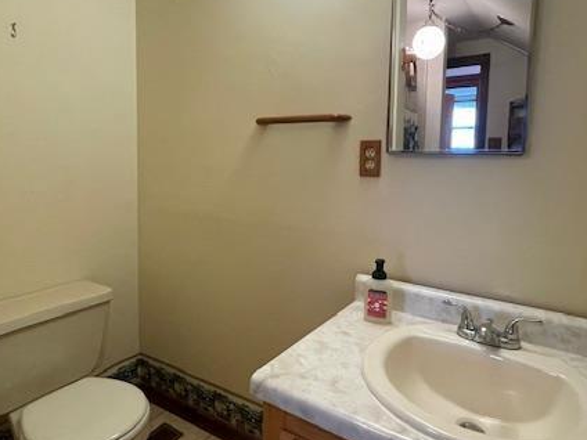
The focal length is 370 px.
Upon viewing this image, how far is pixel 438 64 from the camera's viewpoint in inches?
40.1

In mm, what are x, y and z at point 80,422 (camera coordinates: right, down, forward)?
(-680, 648, 1226)

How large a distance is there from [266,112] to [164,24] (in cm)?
74

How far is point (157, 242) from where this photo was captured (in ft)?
6.08

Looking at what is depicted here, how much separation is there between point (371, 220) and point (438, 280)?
272mm

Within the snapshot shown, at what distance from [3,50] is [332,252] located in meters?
1.43

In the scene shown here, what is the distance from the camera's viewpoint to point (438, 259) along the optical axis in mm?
1099

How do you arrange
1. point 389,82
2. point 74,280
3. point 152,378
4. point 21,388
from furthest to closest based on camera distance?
1. point 152,378
2. point 74,280
3. point 21,388
4. point 389,82

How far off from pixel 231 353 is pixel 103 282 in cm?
72

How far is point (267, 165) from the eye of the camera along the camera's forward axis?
55.9 inches

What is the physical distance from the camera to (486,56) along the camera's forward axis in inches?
37.2

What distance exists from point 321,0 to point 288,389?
1.19 metres

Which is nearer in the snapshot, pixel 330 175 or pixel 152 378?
pixel 330 175

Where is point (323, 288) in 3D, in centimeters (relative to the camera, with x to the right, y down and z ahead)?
(11, 25, 134)

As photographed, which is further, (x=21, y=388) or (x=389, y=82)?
(x=21, y=388)

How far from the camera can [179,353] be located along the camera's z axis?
6.05 ft

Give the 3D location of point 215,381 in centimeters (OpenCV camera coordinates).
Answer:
(-36, 74, 173)

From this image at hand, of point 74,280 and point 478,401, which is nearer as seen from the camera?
point 478,401

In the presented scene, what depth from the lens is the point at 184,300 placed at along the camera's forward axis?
5.84ft

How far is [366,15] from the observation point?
113 centimetres

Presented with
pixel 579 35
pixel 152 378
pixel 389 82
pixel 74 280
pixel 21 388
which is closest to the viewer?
pixel 579 35

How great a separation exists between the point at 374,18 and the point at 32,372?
66.7 inches

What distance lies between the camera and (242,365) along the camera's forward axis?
1619mm
